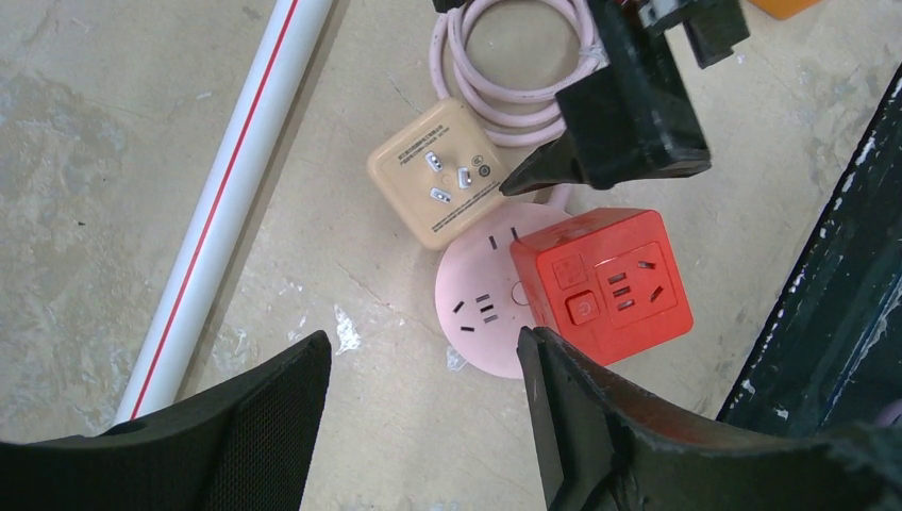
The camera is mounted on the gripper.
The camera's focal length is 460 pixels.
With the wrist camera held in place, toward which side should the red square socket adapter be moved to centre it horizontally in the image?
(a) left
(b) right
(a) left
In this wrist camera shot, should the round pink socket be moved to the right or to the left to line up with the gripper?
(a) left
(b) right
(a) left
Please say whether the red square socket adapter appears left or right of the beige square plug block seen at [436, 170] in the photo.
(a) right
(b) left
(a) right
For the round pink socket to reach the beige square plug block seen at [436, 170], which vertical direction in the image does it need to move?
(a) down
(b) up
(b) up
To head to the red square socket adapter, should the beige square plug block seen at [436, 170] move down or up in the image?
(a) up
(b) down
(b) down
